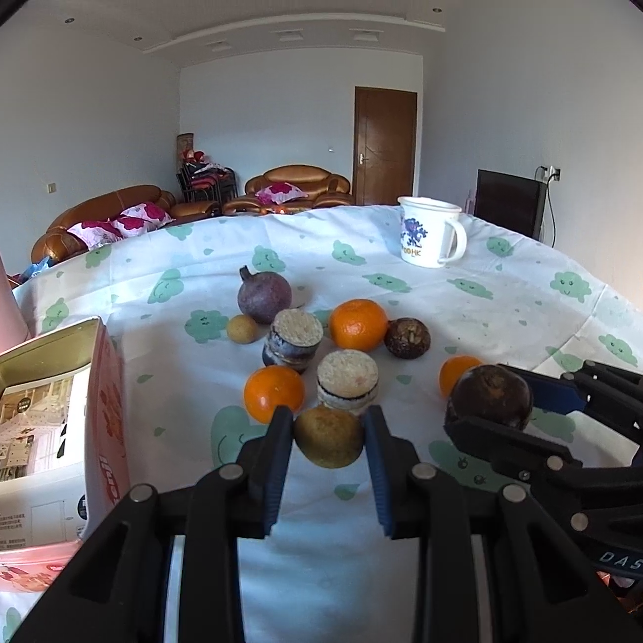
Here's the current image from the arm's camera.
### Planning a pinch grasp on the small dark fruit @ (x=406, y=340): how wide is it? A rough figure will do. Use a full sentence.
Edge to edge, the small dark fruit @ (x=406, y=340) spans 0.04 metres.

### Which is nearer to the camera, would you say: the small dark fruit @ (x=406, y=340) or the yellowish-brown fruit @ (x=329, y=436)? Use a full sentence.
Checking the small dark fruit @ (x=406, y=340) against the yellowish-brown fruit @ (x=329, y=436), the one with less depth is the yellowish-brown fruit.

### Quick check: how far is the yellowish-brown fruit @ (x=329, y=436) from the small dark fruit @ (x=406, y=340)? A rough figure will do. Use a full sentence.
The yellowish-brown fruit @ (x=329, y=436) and the small dark fruit @ (x=406, y=340) are 0.14 metres apart.

